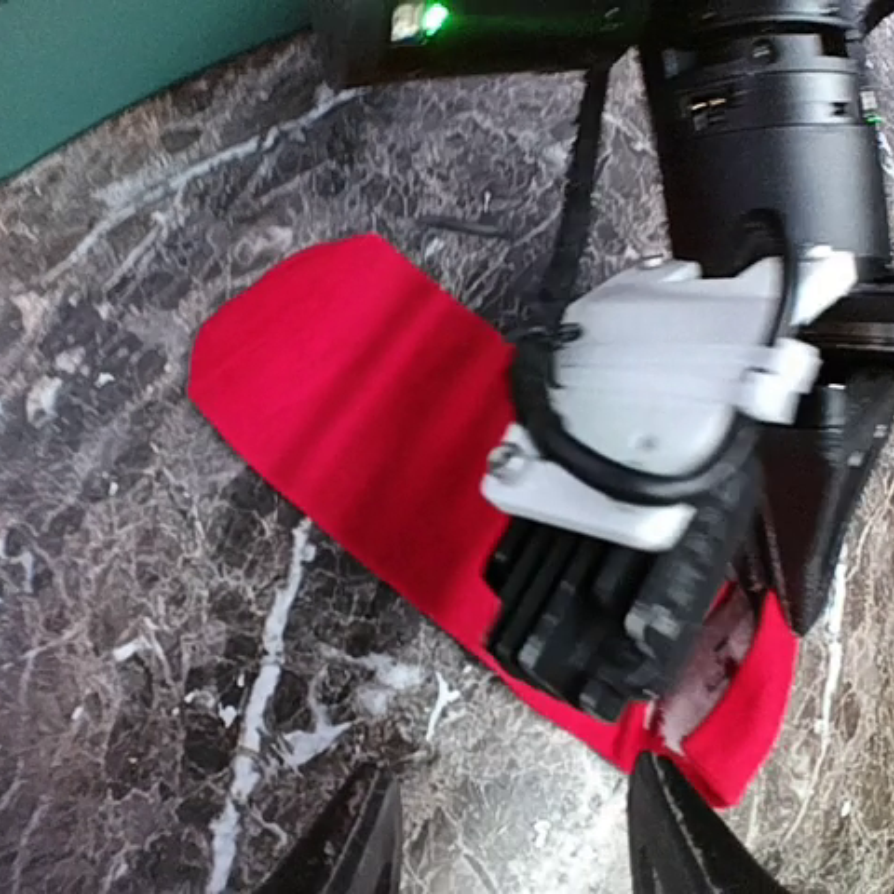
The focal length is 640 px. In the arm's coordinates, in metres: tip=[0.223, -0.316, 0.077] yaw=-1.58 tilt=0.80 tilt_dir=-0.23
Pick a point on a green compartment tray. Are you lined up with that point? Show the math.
Green compartment tray: pixel (17, 73)
Spot straight below the gripper: (452, 741)
Gap right in the picture: about -0.161 m
Gap up in the picture: about 0.190 m
Picture right, in the arm's axes = (cos(yaw), sin(yaw)) = (cos(-1.58), sin(-1.58)) = (-0.009, -1.000)
Picture up, in the arm's axes = (-sin(yaw), cos(yaw)) = (1.000, -0.009)
Move = gap right * picture right + gap up * picture up = -0.161 * (-0.009, -1.000) + 0.190 * (1.000, -0.009) = (0.191, 0.159) m
Goal = tip + move = (0.223, -0.316) + (0.191, 0.159) = (0.414, -0.157) m
Distance to move = sqrt(0.191^2 + 0.159^2) = 0.249 m
Lined up (within 0.02 m)? 0.249 >= 0.02, so no
